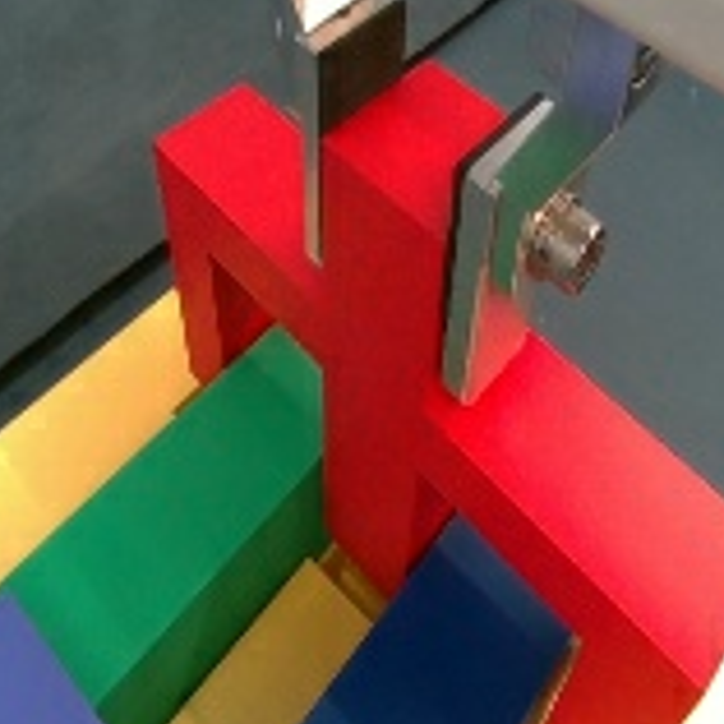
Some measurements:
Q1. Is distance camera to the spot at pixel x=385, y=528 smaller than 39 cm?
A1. yes

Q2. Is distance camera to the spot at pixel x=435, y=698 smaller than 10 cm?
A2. no

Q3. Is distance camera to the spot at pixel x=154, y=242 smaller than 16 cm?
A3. no

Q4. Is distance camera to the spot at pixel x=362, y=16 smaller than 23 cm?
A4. yes

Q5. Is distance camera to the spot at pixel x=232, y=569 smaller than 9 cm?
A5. no

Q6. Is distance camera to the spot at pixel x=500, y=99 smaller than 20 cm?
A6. no

